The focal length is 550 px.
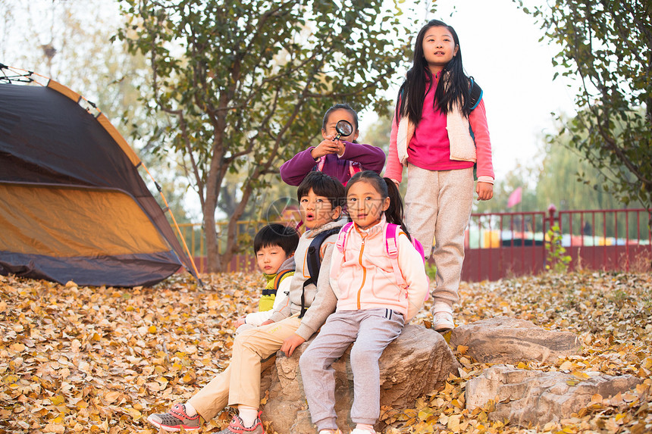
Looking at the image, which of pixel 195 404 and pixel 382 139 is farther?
pixel 382 139

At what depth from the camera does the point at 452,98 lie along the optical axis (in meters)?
3.12

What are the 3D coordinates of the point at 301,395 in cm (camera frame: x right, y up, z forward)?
(-12, -90, 276)

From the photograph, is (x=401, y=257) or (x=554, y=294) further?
(x=554, y=294)

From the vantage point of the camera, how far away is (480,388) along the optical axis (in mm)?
2520

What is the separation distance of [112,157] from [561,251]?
6.21 meters

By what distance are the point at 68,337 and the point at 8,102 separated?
113 inches

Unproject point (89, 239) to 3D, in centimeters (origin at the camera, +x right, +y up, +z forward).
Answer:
(-243, -23, 568)

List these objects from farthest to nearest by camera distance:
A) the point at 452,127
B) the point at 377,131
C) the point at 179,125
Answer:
1. the point at 377,131
2. the point at 179,125
3. the point at 452,127

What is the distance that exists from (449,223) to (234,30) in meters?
4.53

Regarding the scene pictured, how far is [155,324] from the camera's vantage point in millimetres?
4469

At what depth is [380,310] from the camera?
2574mm

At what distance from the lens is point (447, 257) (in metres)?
3.12

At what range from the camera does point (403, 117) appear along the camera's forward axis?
10.6 ft

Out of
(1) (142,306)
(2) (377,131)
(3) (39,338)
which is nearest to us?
(3) (39,338)

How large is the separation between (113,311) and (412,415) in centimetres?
290

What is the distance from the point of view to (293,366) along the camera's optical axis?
2.74 metres

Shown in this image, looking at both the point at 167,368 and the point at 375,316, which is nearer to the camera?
the point at 375,316

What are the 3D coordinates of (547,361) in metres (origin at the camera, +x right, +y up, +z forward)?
(1.13, -0.74, 2.82)

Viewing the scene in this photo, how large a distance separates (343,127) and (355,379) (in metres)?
1.44

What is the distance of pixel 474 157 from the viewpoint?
3.10 m

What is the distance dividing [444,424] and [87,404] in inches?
78.0

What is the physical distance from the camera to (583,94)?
5.80m
